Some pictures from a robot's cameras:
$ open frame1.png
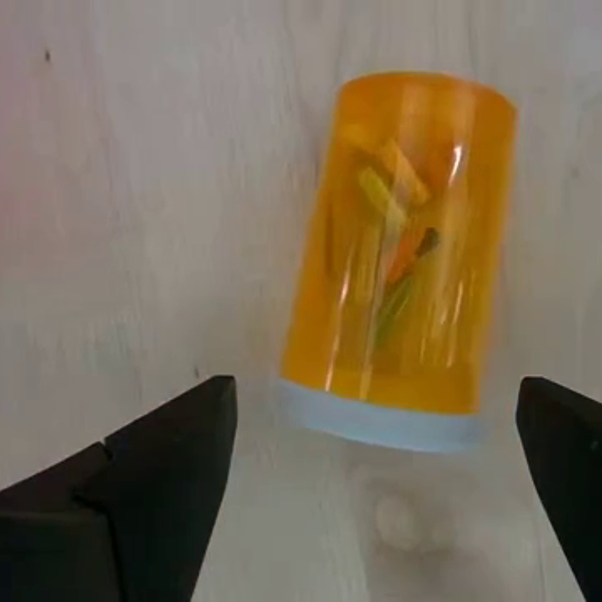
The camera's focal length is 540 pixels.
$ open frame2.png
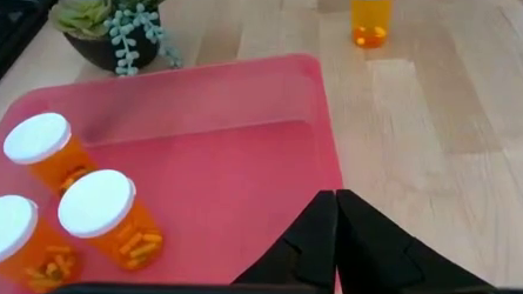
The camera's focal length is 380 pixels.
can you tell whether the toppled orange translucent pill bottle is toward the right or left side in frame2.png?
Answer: left
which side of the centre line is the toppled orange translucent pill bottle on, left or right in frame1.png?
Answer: right
